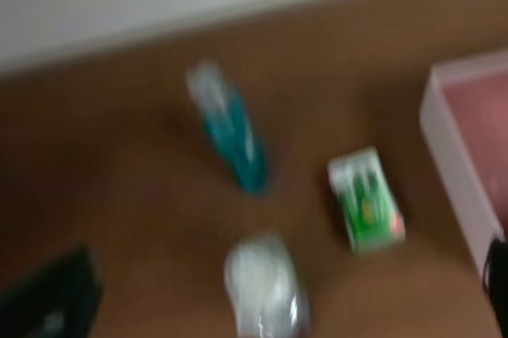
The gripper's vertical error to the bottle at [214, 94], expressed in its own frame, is 2.5 inches down.
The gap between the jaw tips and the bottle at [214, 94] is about 10.7 inches.
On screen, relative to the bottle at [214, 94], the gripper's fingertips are lower.
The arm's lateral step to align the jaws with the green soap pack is 3.0 inches right.
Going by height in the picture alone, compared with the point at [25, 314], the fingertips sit higher.
